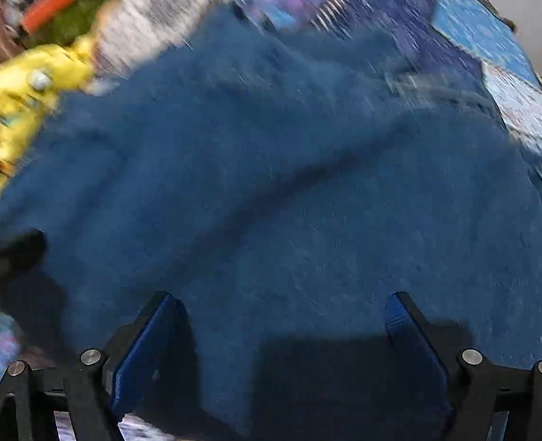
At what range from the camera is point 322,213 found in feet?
0.418

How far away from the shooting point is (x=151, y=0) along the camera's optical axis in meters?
0.359

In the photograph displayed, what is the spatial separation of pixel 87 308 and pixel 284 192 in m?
0.114

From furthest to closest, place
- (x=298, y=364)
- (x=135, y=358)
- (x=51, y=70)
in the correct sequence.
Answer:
(x=51, y=70)
(x=298, y=364)
(x=135, y=358)

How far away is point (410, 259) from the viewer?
116 millimetres

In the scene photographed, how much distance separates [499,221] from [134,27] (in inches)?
20.94

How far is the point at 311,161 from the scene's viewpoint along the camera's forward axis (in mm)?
133

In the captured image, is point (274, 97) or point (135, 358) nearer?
point (135, 358)

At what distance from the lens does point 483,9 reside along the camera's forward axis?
1.044 feet

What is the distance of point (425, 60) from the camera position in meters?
0.262

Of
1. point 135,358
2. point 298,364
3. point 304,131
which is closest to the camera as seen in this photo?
point 135,358

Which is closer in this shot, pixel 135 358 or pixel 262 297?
pixel 135 358

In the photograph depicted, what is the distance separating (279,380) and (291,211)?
0.073m

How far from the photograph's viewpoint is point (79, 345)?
11.5 centimetres

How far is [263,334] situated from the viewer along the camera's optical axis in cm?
11.2

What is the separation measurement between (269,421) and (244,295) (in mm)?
56

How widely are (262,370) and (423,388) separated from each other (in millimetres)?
63

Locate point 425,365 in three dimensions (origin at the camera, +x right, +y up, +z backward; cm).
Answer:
(4.7, -4.5, -7.3)

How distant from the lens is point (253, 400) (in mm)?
104

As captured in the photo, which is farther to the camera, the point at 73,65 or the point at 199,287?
the point at 73,65

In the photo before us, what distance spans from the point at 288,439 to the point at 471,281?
4.19 inches

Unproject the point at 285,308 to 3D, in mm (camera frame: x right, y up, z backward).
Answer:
(6, -36, -115)

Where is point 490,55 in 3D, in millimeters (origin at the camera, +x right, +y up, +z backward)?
(311, 237, -279)
